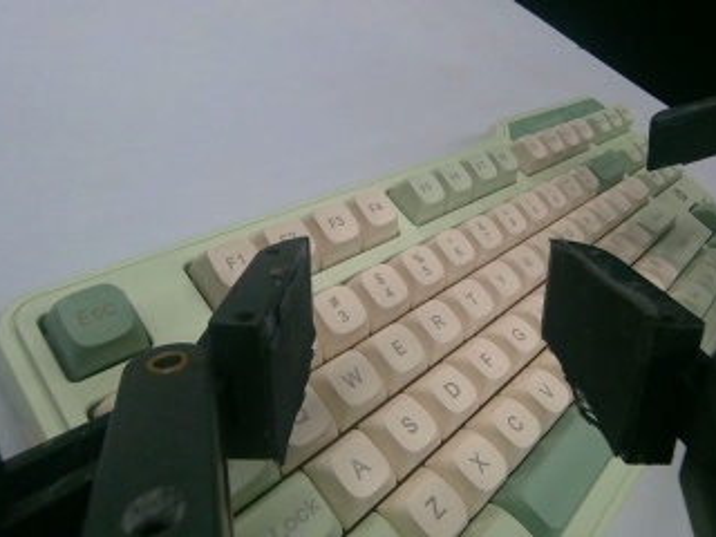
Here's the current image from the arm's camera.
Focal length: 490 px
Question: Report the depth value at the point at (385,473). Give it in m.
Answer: ~0.119 m

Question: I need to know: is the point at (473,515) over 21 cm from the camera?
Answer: Nope

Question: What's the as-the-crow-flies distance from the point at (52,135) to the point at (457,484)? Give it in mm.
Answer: ~204 mm

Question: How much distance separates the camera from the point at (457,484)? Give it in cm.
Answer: ~12.4 cm

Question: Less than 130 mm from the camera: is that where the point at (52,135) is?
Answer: Nope

